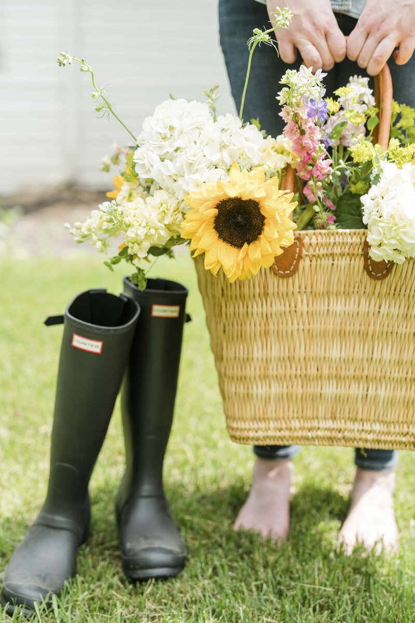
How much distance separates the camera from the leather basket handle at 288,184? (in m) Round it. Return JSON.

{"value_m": 1.2}

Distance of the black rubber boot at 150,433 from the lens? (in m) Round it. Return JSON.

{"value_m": 1.4}

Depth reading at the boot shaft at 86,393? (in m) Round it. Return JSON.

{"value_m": 1.3}

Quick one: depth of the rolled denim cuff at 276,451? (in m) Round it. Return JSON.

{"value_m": 1.5}

